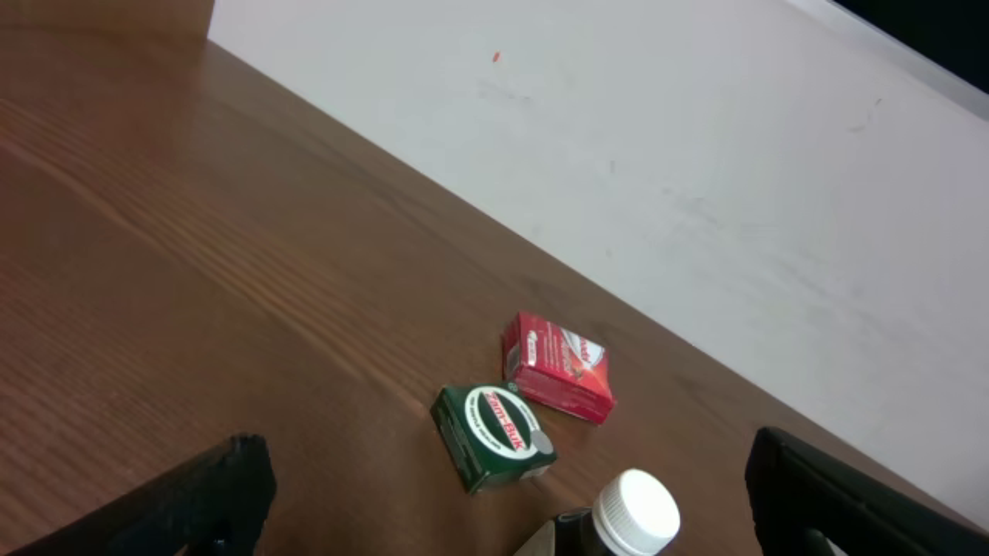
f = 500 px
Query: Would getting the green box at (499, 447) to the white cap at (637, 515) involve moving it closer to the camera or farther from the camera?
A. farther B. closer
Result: B. closer
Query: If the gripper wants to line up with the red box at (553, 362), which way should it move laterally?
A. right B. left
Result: A. right
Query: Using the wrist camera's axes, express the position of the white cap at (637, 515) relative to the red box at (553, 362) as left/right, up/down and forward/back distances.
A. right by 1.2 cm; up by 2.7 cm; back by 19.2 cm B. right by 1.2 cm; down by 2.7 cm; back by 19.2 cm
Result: B. right by 1.2 cm; down by 2.7 cm; back by 19.2 cm
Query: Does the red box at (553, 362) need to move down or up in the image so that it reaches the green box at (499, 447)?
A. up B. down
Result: B. down
